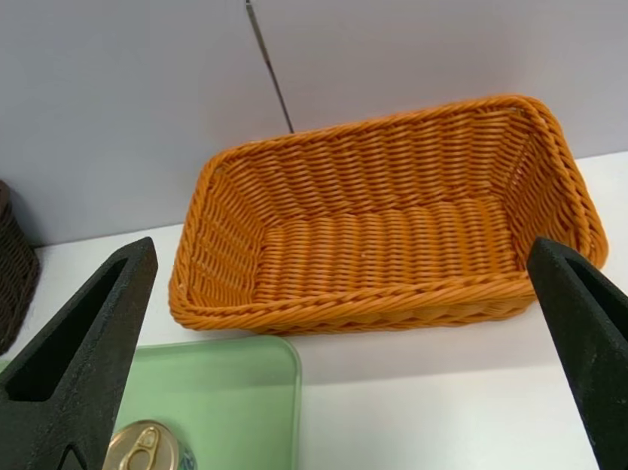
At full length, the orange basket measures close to 30 centimetres.
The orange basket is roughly 18 centimetres across.
